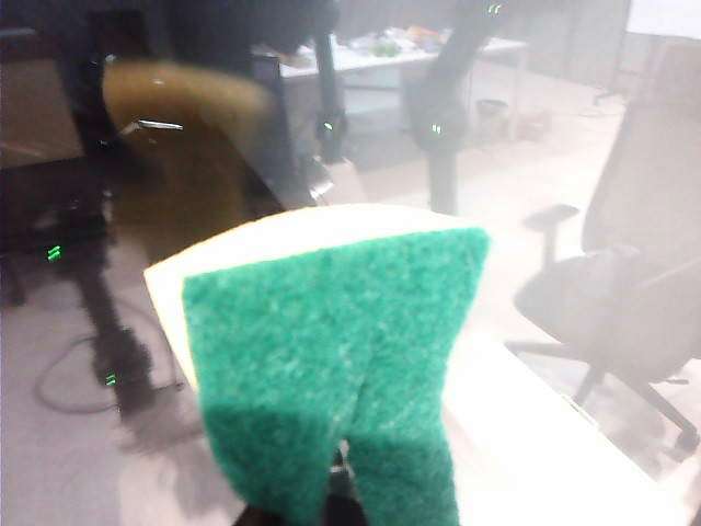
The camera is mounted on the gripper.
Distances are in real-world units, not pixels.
Estimate the distance that separates point <211, 498> and point <167, 445>. -> Just about 0.131 metres.
Estimate the distance that separates point <104, 486> and point <267, 193>. -> Just about 0.774 metres.
Estimate the distance that separates point <208, 494> and point <62, 443>. -> Just about 0.283 metres.
What is the depth value of point <104, 486>? -> About 0.757 metres from the camera.
